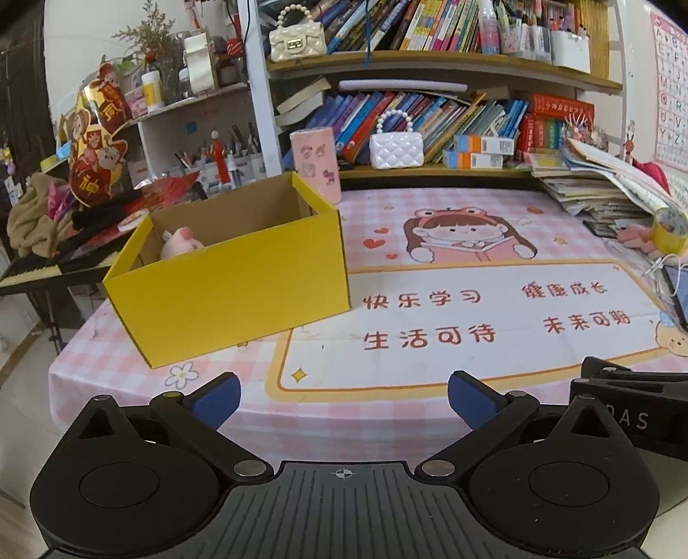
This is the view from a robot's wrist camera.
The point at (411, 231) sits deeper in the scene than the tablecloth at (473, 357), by 9.0 inches.
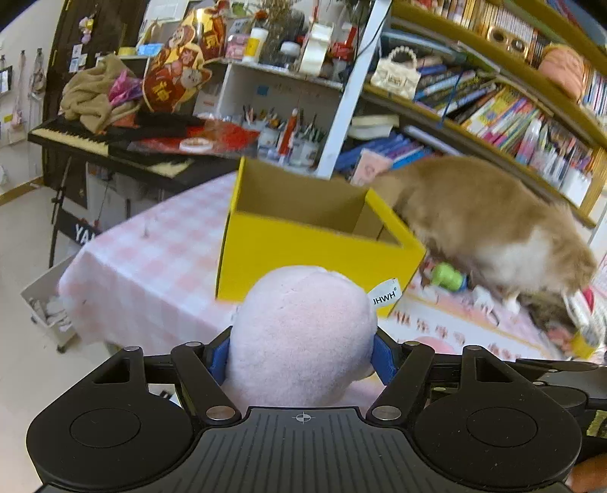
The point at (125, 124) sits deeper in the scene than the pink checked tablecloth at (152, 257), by 13.4 inches.
